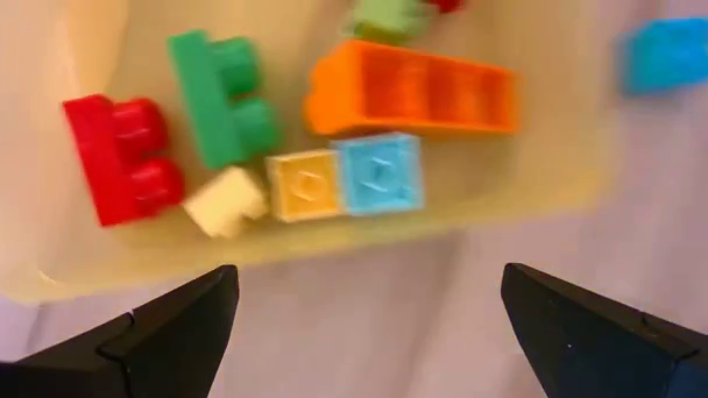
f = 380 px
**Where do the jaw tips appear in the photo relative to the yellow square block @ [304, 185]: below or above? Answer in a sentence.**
In the photo, the jaw tips are below the yellow square block @ [304, 185].

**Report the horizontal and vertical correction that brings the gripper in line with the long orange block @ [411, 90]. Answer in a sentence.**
The sideways and vertical offset from the gripper's axis to the long orange block @ [411, 90] is 1 in right and 2 in up.

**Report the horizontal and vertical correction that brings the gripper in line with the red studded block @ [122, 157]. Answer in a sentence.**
The sideways and vertical offset from the gripper's axis to the red studded block @ [122, 157] is 5 in left and 1 in up.

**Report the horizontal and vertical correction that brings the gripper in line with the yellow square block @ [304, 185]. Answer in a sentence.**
The sideways and vertical offset from the gripper's axis to the yellow square block @ [304, 185] is 1 in left and 0 in up.

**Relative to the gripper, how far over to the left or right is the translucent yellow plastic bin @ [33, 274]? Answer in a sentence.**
Compared with the fingertips, the translucent yellow plastic bin sits off to the side by 7 in left.

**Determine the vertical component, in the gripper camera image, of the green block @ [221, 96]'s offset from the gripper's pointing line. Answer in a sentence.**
In the gripper frame, the vertical correction needed to align with the green block @ [221, 96] is 2 in up.

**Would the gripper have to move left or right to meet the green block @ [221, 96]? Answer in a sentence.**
For alignment with the green block @ [221, 96], the direction of travel is left.

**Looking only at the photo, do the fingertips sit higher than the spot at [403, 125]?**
No.

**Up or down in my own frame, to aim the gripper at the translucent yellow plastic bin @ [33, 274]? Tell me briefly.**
You'd move down.

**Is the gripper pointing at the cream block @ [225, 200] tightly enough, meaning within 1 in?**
no

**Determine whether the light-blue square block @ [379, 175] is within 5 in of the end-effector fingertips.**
yes

